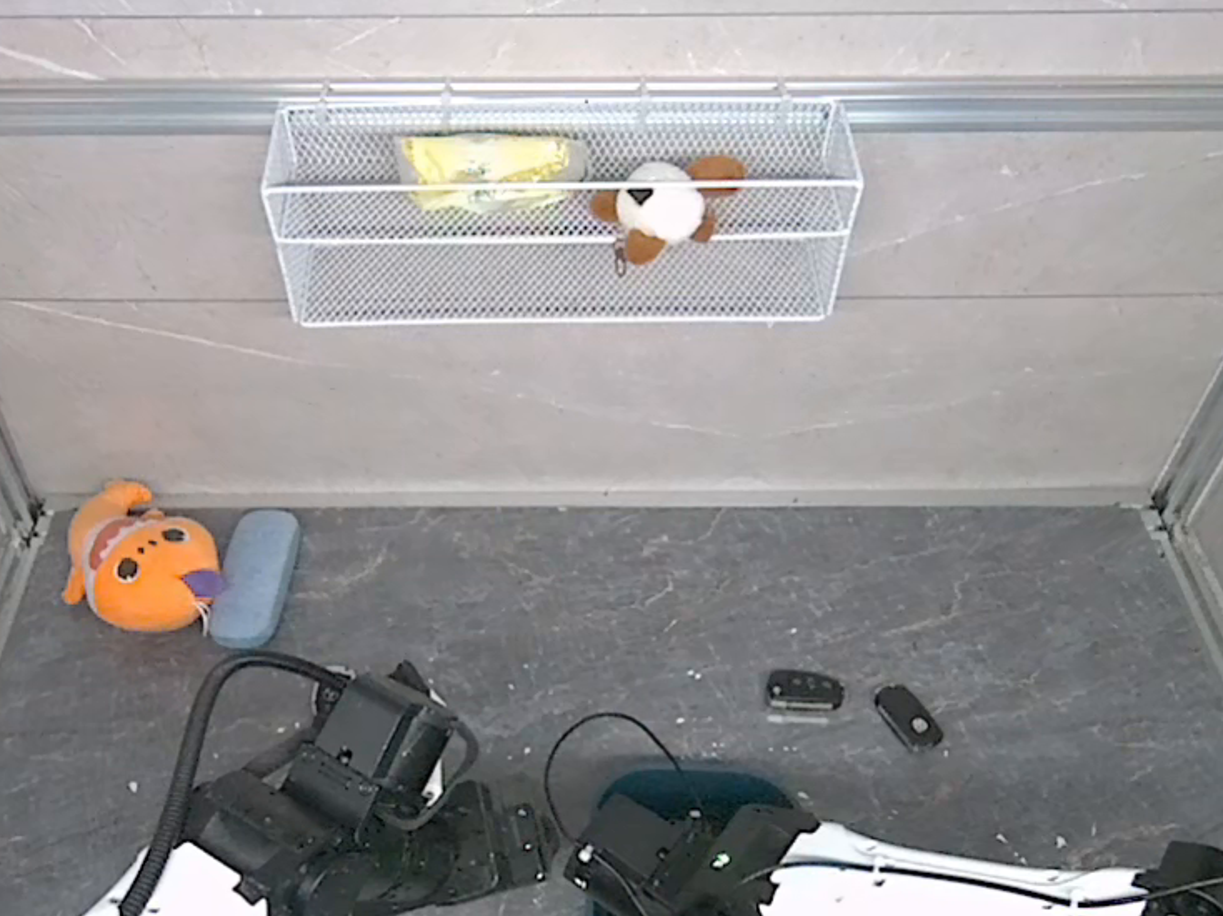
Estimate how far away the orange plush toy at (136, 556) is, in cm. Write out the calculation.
True size ~ 12.7 cm
Endpoints: (70, 543), (203, 569)
Apparent size = sqrt((203 - 70)**2 + (569 - 543)**2) = 136 px
Focal length ~ 1210 px
Distance from the camera = focal length * true size / apparent size = 1210 * 12.7 / 136 = 113.0 cm
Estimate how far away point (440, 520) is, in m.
1.219
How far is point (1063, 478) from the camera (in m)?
1.253
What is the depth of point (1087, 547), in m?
1.203
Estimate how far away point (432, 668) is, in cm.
110.2
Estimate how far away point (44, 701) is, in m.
1.089
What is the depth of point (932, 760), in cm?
104.3
